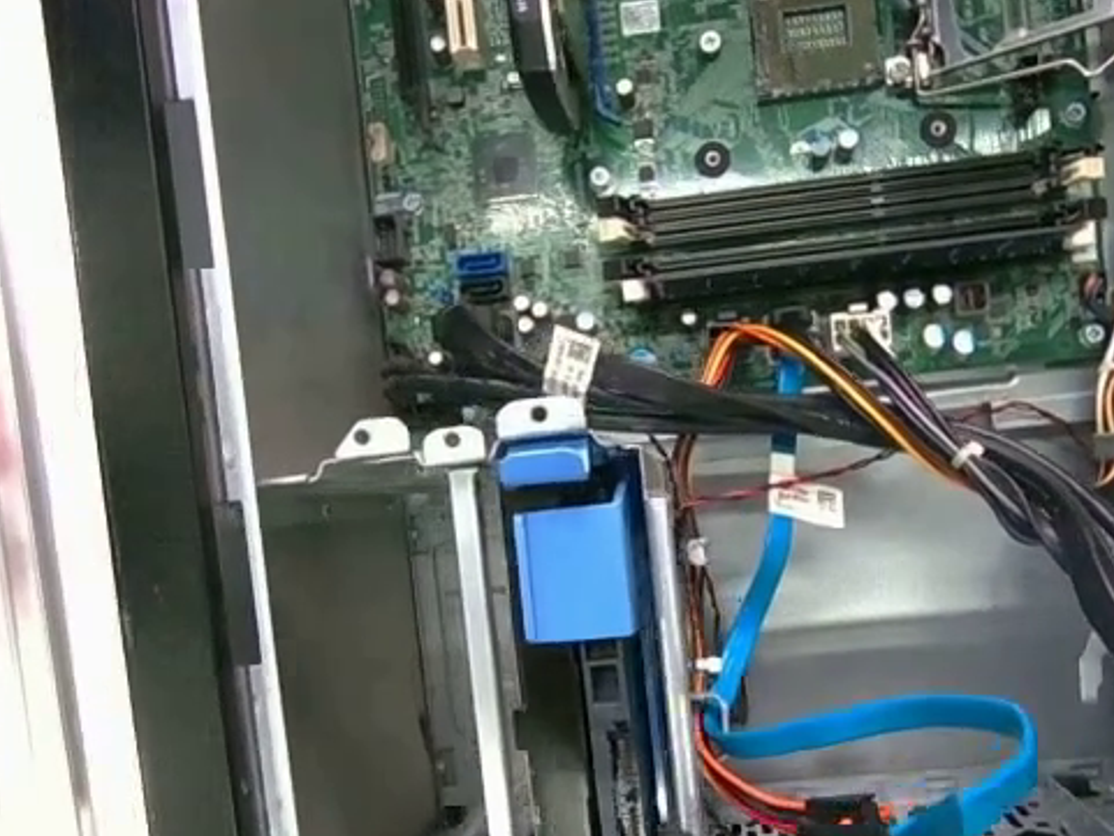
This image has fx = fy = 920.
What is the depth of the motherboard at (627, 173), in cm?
30.4
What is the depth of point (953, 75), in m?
0.302
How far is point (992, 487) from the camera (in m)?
0.250
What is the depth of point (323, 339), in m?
0.261
